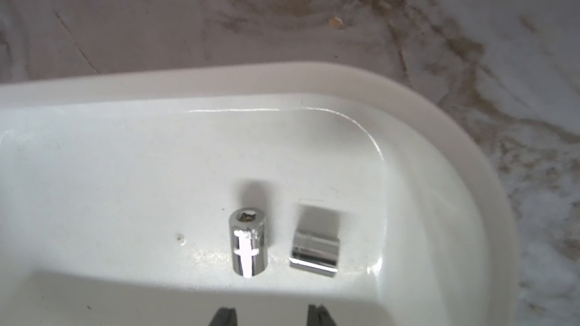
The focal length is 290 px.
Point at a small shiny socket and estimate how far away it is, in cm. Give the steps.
Location: (248, 248)
Edge pixels: (246, 207), (250, 276)
Apparent size = √((250 − 246)² + (276 − 207)²) = 69 px
Physical size ≈ 3.7 cm
Depth = focal length × physical size / apparent size = 290 × 3.7 / 69 = 15.6 cm
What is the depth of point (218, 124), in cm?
13.5
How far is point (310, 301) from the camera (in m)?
0.15
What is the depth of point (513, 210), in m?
0.13
